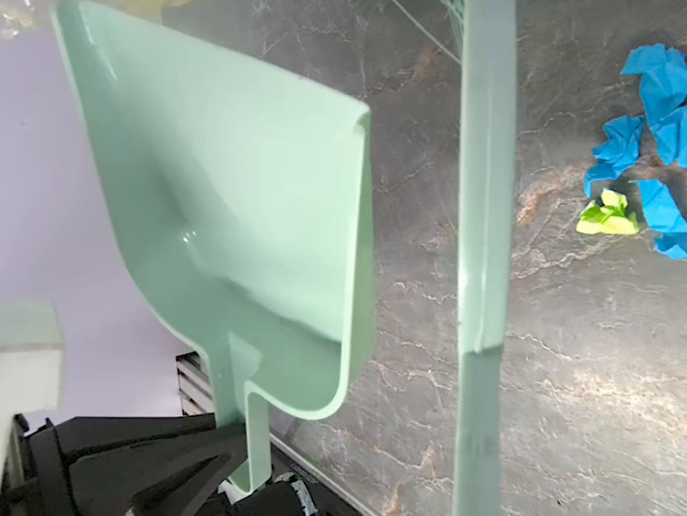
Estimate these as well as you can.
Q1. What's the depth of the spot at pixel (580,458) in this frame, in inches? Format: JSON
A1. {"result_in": 10.9}

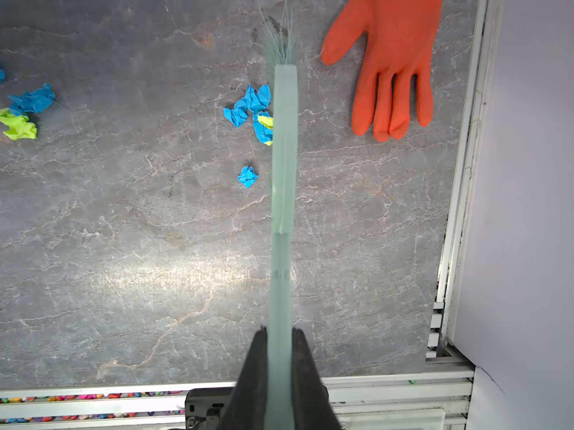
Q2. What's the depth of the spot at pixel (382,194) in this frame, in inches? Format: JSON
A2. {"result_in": 12.2}

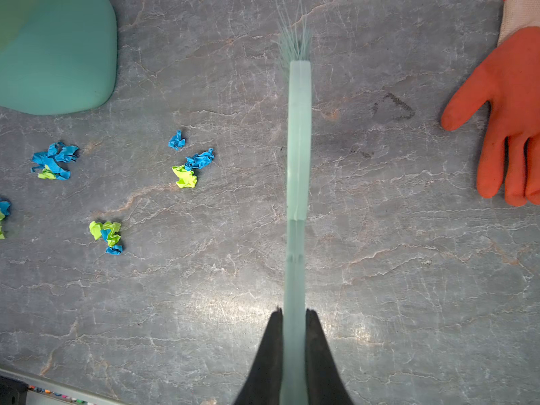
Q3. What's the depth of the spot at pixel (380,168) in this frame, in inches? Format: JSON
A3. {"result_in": 10.5}

